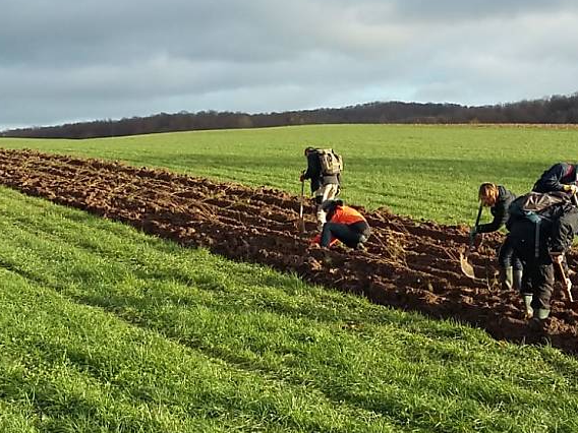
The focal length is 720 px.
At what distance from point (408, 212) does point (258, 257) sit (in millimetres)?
7243

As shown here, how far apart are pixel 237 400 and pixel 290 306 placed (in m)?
2.84

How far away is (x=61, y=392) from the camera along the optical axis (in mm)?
5422

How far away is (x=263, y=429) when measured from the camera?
5019 millimetres

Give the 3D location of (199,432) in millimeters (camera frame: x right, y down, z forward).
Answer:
(-602, 1456, 4790)

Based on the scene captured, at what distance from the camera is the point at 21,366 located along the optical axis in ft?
19.6

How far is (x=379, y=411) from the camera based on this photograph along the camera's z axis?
5448mm

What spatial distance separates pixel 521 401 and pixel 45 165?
21.3 meters

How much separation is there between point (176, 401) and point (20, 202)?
480 inches

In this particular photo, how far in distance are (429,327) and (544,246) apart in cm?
143

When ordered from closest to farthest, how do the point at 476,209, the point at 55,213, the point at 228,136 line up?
the point at 55,213 → the point at 476,209 → the point at 228,136

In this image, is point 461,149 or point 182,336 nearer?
point 182,336

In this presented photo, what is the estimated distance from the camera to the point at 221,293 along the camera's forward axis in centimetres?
877

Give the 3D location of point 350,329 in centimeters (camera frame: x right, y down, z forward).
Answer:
(63, 118, 747)

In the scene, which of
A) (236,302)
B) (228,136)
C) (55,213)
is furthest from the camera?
(228,136)

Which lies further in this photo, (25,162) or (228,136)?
(228,136)

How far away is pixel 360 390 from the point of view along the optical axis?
573 centimetres

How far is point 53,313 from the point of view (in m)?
7.61

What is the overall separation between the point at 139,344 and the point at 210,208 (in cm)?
827

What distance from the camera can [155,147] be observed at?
40.4 m

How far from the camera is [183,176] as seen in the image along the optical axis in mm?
20617

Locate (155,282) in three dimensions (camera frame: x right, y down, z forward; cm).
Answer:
(-174, 85, 920)

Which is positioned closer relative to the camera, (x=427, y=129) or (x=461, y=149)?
(x=461, y=149)
